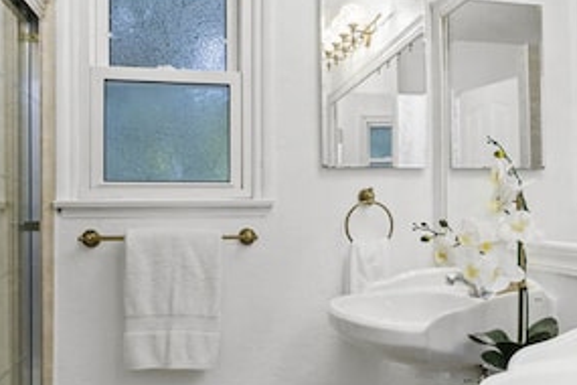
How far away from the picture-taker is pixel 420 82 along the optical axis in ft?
7.17

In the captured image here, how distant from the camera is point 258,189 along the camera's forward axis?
2.07 m

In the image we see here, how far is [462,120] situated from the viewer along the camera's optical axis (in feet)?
6.56

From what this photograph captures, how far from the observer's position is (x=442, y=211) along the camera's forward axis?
2.11 meters

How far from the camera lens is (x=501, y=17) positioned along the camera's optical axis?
1754 mm

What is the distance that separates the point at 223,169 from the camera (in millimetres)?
2130

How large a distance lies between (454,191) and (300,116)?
0.60 m

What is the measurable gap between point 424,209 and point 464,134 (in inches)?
12.9

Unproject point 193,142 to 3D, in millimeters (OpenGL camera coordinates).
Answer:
(-316, 167, -2118)

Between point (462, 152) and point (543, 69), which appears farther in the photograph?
point (462, 152)

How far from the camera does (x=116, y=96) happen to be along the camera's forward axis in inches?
82.2

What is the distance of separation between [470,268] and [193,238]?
1.02 m

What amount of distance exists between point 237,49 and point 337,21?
361 mm

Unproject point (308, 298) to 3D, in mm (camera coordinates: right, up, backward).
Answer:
(78, -374, -2104)

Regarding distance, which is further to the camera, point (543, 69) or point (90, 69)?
point (90, 69)

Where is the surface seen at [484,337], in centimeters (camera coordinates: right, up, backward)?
(45, -33, -132)

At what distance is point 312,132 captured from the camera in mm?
2119

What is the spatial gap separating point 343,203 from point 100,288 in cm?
85

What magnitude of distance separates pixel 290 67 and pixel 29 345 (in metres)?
1.23

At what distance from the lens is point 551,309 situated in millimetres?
1480
